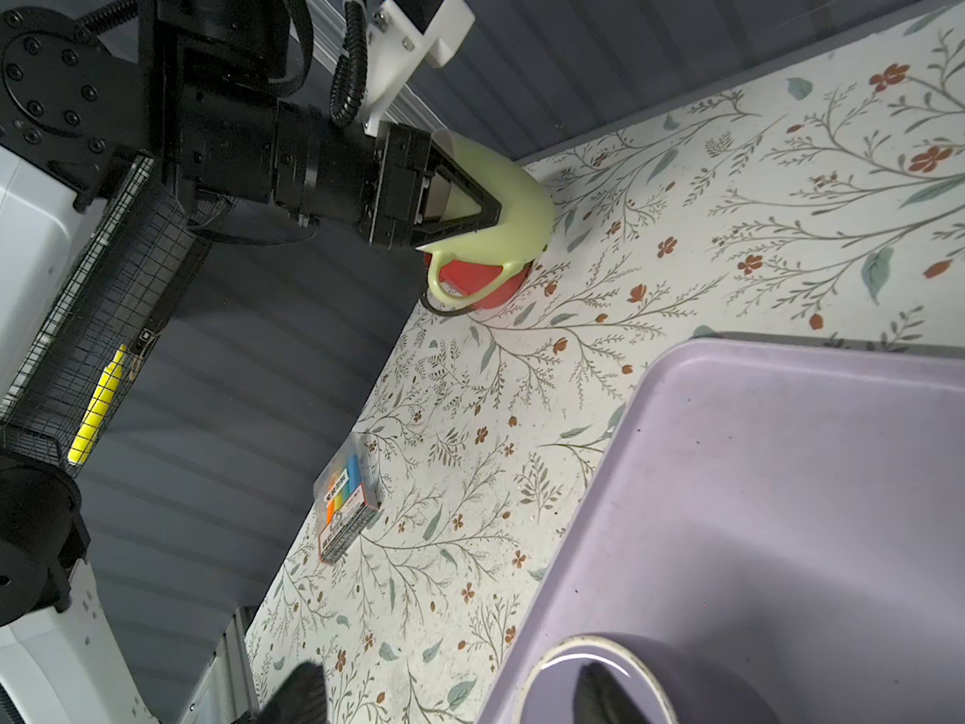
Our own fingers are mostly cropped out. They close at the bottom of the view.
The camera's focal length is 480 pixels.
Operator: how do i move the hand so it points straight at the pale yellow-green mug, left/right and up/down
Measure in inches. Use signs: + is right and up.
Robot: (1.9, 1.1)
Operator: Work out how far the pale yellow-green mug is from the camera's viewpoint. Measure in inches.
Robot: 15.0
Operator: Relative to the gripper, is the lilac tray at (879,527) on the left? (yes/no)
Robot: No
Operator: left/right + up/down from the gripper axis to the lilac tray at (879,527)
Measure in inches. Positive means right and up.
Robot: (7.3, -1.8)
